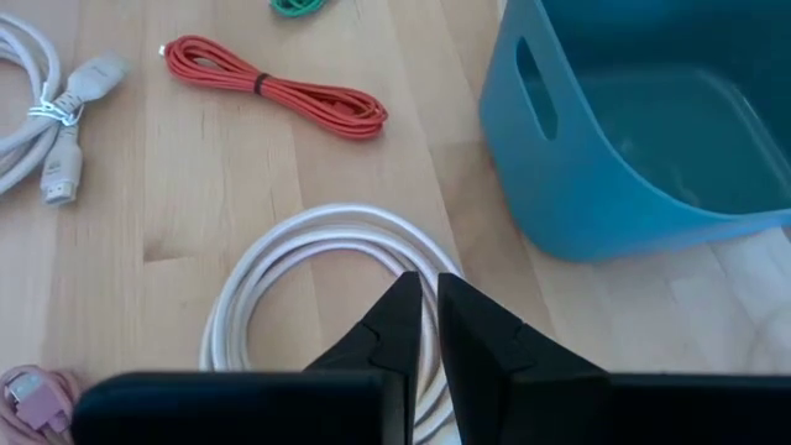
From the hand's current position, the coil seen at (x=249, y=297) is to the left.
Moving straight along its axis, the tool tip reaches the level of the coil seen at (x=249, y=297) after 4 inches.
